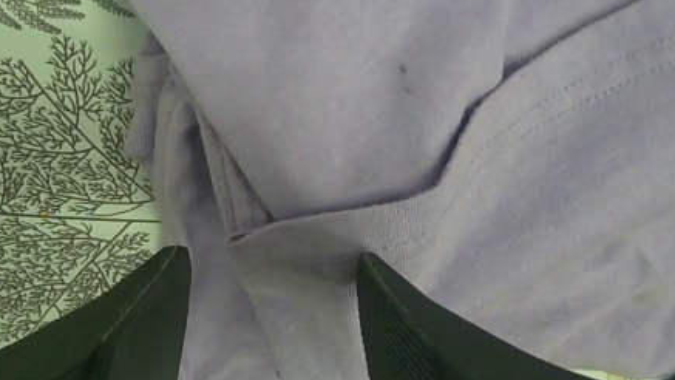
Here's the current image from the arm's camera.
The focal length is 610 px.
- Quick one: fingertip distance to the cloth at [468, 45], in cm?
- 7.4 cm.
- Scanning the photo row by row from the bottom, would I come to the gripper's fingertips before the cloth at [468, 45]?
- Yes.
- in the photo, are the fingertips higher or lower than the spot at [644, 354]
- Higher.
